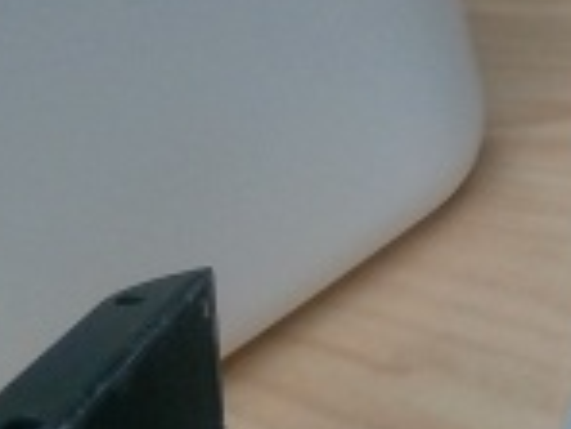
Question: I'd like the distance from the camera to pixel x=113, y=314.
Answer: 3.6 inches

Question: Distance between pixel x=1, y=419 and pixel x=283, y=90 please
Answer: 4.9 inches

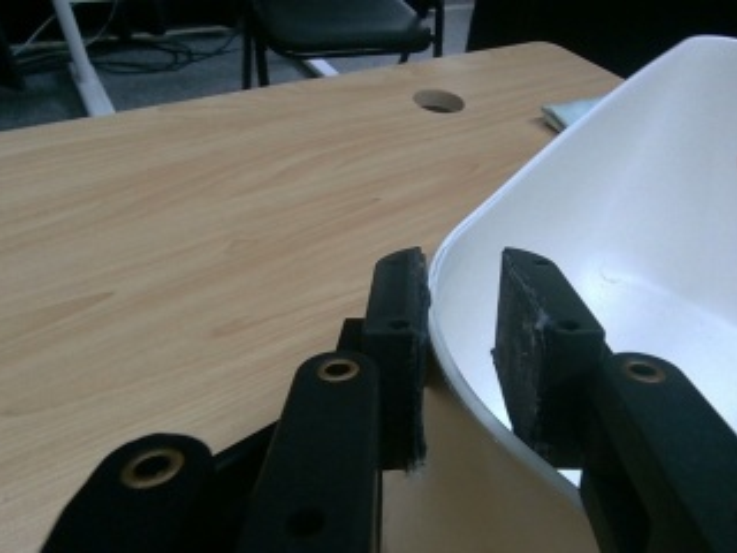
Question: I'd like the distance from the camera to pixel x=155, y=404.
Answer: 9.3 inches

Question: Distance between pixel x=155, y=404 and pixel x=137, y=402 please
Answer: 0.3 inches

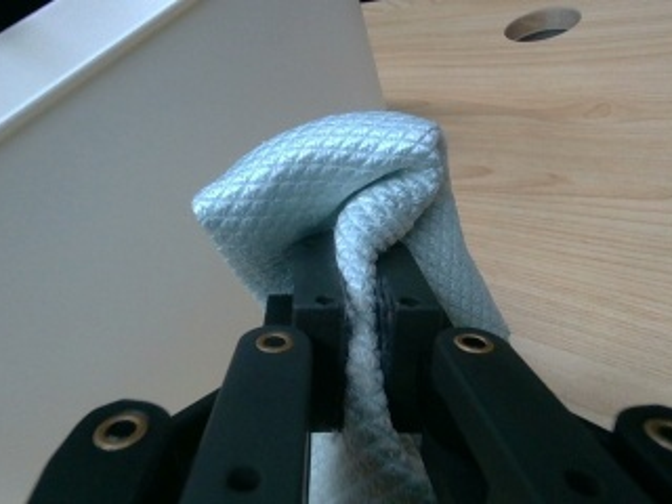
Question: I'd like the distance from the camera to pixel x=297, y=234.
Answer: 3.9 inches

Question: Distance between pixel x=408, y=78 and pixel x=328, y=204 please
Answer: 11.7 inches

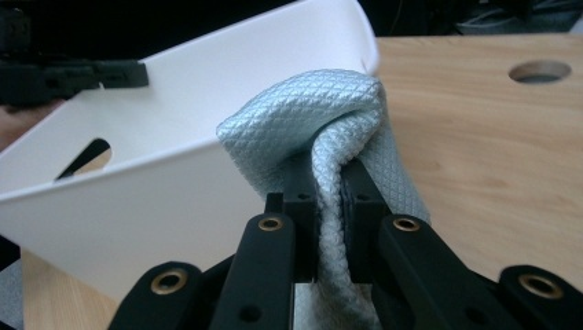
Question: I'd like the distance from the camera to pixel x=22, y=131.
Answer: 10.6 inches

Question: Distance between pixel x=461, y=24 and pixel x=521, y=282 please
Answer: 83.0 inches

